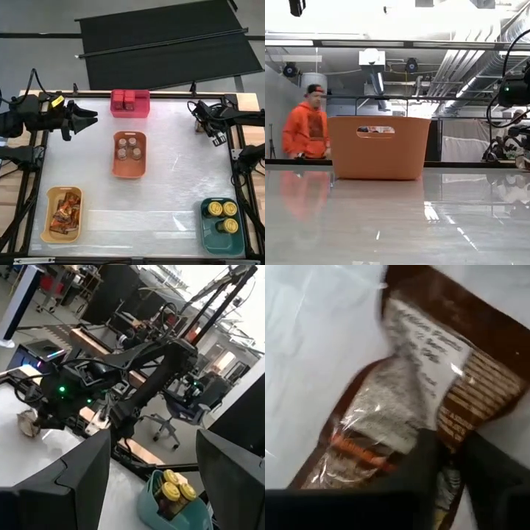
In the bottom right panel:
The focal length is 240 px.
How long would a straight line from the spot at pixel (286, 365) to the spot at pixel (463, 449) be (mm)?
~100 millimeters
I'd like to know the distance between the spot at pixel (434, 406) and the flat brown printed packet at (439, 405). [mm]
~2 millimeters
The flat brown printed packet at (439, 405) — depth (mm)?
~92 millimeters
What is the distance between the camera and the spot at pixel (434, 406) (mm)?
~93 millimeters
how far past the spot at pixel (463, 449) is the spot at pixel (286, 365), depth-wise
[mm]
~42 millimeters
